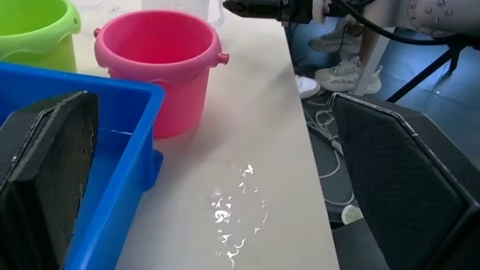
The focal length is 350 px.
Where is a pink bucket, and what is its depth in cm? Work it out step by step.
Pixel: (168, 49)
Endpoints: (130, 13), (203, 107)
Size in pixels = sqrt((203 - 130)^2 + (107 - 13)^2) = 119 px
True size ≈ 12.0 cm
Depth = focal length * true size / size in pixels = 350 * 12.0 / 119 = 35.3 cm
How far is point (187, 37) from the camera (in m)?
0.362
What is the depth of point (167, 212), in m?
0.285
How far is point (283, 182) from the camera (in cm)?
31.5
